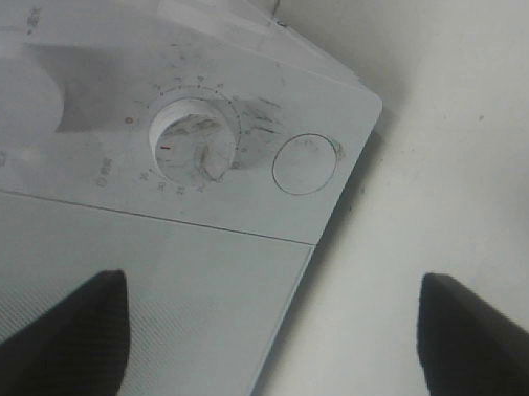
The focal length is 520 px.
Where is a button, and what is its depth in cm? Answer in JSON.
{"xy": [303, 163], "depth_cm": 27.2}
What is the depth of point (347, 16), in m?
0.366
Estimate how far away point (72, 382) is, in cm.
8.9
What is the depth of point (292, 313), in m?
0.343
